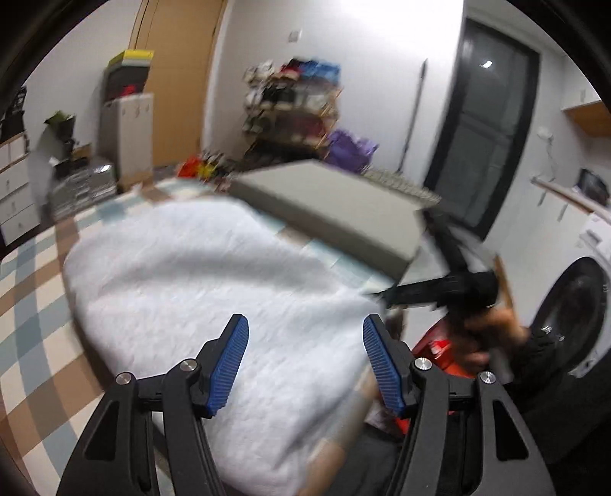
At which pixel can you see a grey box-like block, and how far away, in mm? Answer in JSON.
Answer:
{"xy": [327, 206], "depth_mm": 424}

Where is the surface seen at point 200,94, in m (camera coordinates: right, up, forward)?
(-0.995, 1.600, 1.615)

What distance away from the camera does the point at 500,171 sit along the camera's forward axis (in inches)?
47.54

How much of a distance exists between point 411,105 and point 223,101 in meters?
1.680

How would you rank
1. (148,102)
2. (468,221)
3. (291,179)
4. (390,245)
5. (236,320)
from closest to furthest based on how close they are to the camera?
(236,320) < (390,245) < (291,179) < (148,102) < (468,221)

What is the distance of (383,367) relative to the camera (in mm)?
87

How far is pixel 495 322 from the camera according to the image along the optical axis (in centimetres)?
12.7

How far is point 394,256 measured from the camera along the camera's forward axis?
34.5cm

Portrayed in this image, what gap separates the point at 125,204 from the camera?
40.9cm

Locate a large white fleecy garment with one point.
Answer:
(198, 275)

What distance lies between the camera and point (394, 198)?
0.560 meters

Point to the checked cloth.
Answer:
(35,289)

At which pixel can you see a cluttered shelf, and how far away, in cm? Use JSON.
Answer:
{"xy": [293, 107], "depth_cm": 118.0}

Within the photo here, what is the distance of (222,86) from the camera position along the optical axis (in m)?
1.669

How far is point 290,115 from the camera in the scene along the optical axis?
1270mm

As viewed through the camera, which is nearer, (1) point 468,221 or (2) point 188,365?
(2) point 188,365

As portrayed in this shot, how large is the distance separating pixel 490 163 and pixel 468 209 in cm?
41.8

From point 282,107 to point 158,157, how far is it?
4.152 feet

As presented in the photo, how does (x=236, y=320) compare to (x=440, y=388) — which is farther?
(x=236, y=320)

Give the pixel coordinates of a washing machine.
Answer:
(573, 317)

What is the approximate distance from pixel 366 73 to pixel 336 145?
0.581 m

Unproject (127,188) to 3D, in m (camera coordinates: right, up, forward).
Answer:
(-1.088, 0.465, 1.073)
